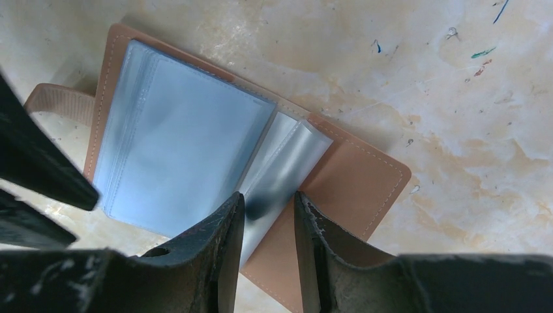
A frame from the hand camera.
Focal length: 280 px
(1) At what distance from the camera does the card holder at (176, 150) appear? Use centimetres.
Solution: about 14.5 cm
